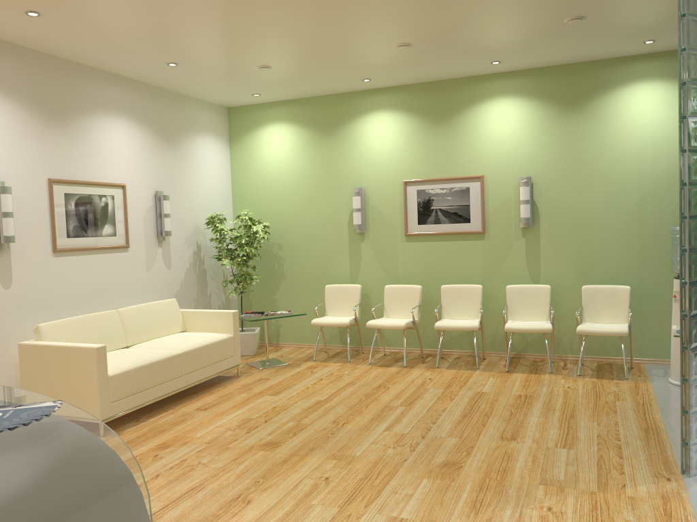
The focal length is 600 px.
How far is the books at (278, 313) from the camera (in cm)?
725.3
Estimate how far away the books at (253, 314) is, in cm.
719.0
